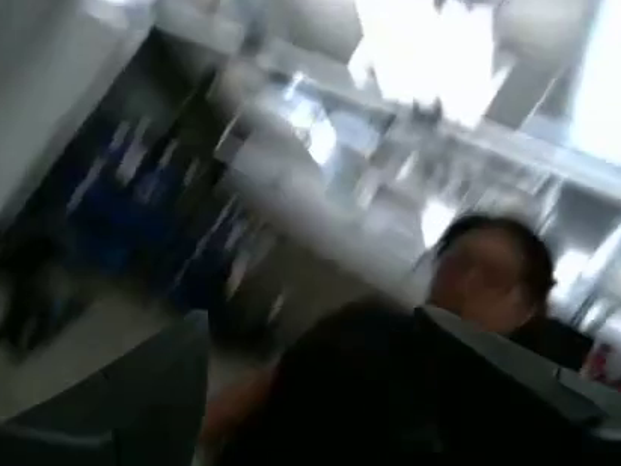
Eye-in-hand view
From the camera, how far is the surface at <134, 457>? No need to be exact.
6 cm.
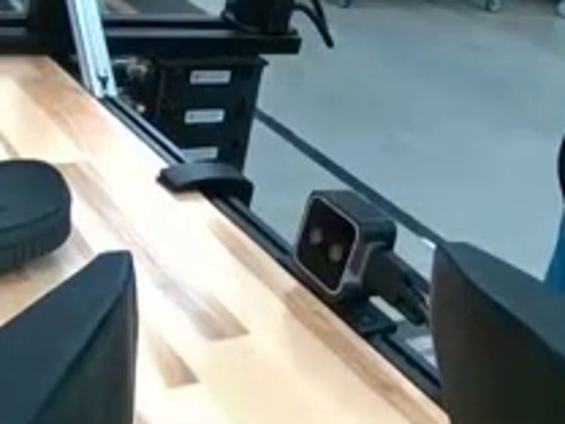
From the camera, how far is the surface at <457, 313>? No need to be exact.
10 cm.
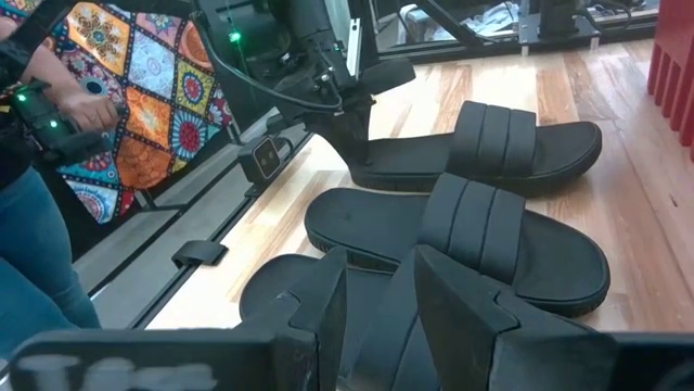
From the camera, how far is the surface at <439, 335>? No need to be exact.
8 cm.
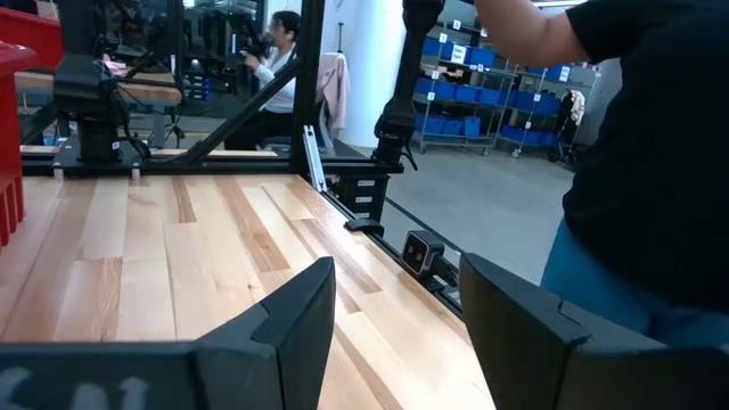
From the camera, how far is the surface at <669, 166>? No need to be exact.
51 cm.
